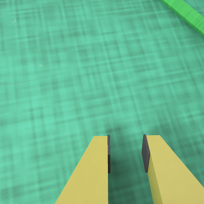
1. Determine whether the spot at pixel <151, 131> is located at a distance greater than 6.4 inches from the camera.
No.
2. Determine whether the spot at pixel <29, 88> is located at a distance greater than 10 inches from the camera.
No.
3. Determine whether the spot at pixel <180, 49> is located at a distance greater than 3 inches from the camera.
Yes.
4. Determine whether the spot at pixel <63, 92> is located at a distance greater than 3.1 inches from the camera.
Yes.
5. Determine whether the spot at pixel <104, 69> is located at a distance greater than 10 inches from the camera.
No.
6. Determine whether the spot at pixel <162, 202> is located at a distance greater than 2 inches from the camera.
Yes.
